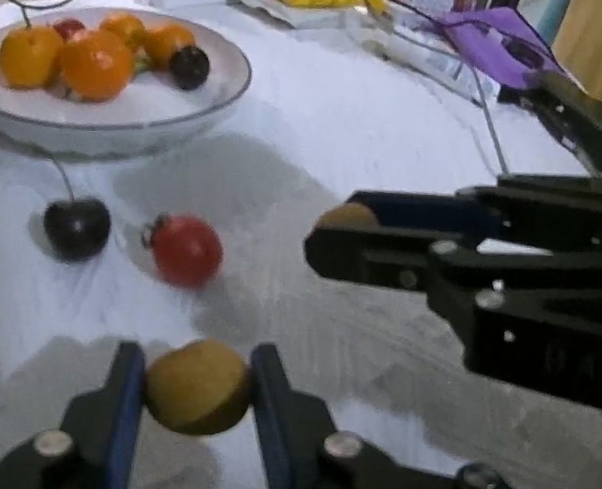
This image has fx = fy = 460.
**Checking: how far is point <170, 148> from my camera right now? Report lengths in millimeters. A rough figure will do. Number only.**
236

**Please tell me the depth of point <280, 213> as seen from the camera. Report lengths in millimeters. A rough figure will do. Number only.**
225

**Does point <450, 48> lie farther from the camera than point <582, 231>?**
Yes.

**What distance separates point <387, 297> from point <170, 148>? Report lengths in millimeters. A rough figure will do. Number only.**
136

**In three-dimensional space, how far apart are point <511, 264> and point <280, 213>? Report lengths in millimeters. A rough figure will do. Number only.**
135

**Find the depth of point <387, 297>. Report lengths in millimeters. A rough figure will do. Number only.**
208

**Distance of point <511, 264> from the lens? Report lengths in millimeters. A rough figure will do. Number only.**
108

**What's the depth of point <283, 260> in this frame? Report lengths in millimeters. A rough figure will do. Number only.**
205

